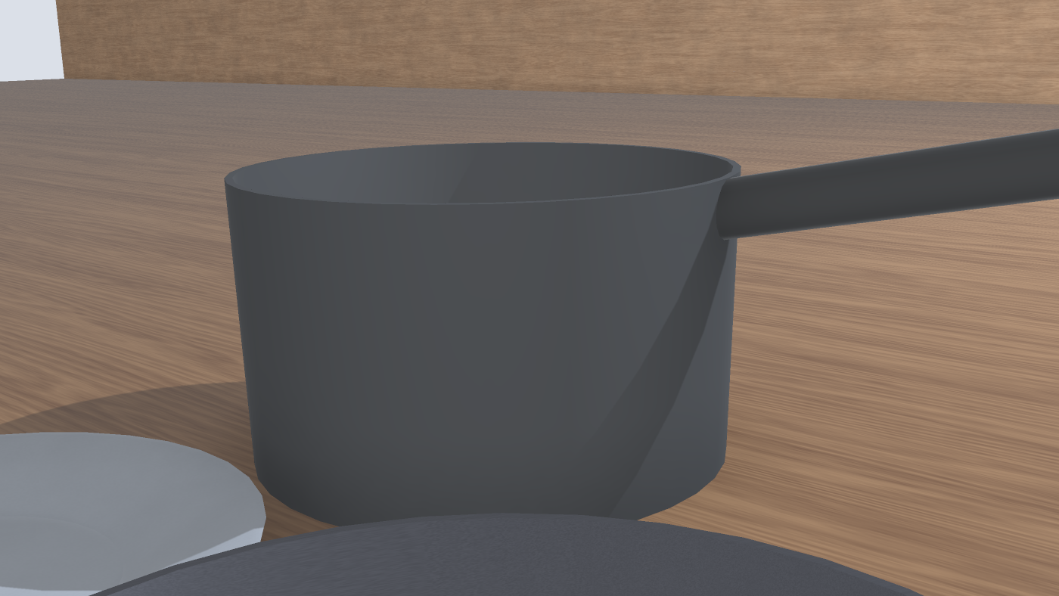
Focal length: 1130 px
Which is the closer of the two, the surface at (408, 10) or the pot at (530, 312)?
the pot at (530, 312)

Give me the range from the camera to the surface at (142, 541). Round it.
15 inches

The surface at (628, 313) farther than the surface at (894, 587) by? Round it.
5 inches

Looking at this photo, what's the depth of the surface at (960, 561)? Round it.
14 inches

Q: distance between the pot at (530, 312) and the surface at (142, 541)? Round it.
6 inches

